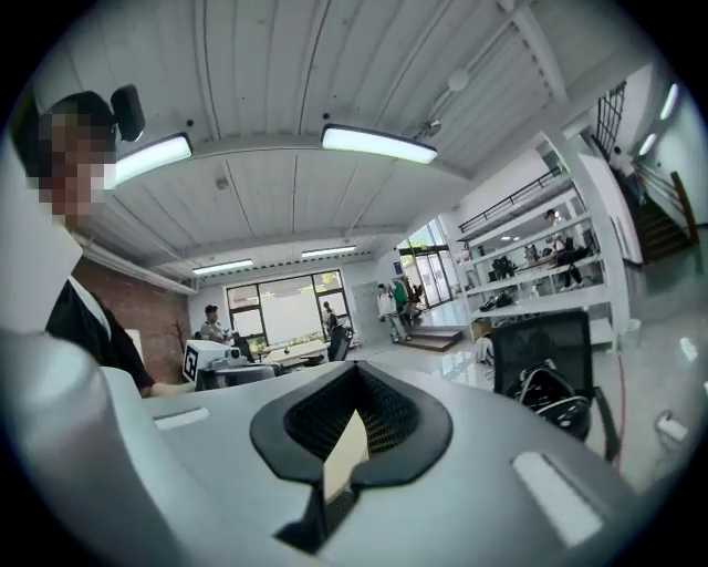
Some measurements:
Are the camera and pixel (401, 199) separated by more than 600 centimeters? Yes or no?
No
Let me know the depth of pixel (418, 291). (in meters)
5.616 meters
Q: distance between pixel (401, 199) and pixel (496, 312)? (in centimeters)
237.1 centimeters
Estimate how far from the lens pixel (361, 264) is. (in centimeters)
555.1 centimeters
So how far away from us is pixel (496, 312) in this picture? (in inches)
74.2 inches
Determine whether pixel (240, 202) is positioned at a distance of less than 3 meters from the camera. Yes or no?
Yes
